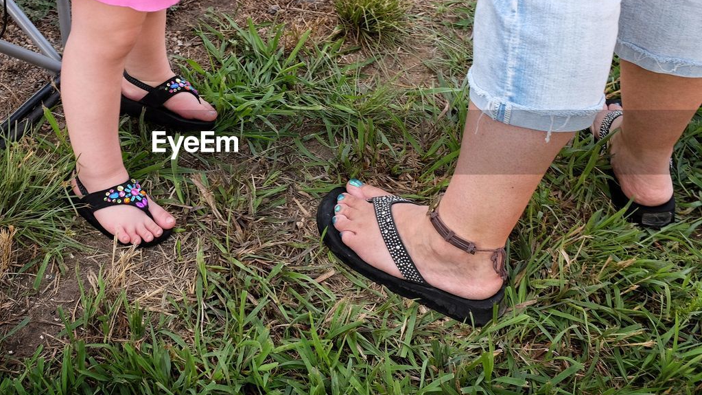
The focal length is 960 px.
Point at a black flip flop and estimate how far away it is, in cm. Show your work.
Position in the image: (403, 264)
Edge pixels: (319, 206), (486, 322)
Size in the image = sqrt((486 - 319)**2 + (322 - 206)**2) = 203 px
Physical size ~ 27.2 cm
Depth = focal length * physical size / size in the image = 960 * 27.2 / 203 = 128.6 cm
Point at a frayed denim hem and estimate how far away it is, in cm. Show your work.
Position in the image: (533, 114)
Edge pixels: (470, 99), (591, 122)
Size in the image = sqrt((591 - 470)**2 + (122 - 99)**2) = 123 px
Physical size ~ 13.6 cm
Depth = focal length * physical size / size in the image = 960 * 13.6 / 123 = 106.1 cm
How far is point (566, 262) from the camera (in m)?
1.327
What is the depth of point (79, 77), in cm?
122.7
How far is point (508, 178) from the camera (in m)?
1.126
